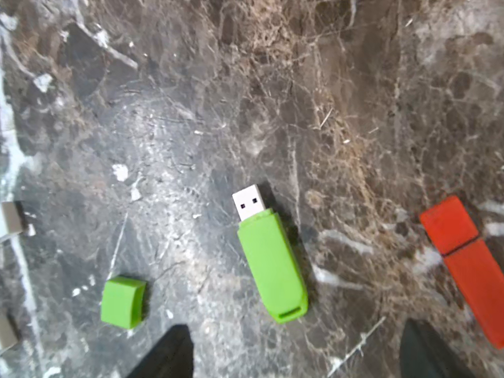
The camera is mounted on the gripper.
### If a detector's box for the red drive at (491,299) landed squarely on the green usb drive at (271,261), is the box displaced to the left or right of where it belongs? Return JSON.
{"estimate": "left"}

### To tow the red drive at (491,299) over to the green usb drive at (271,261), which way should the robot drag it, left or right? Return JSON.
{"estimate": "left"}

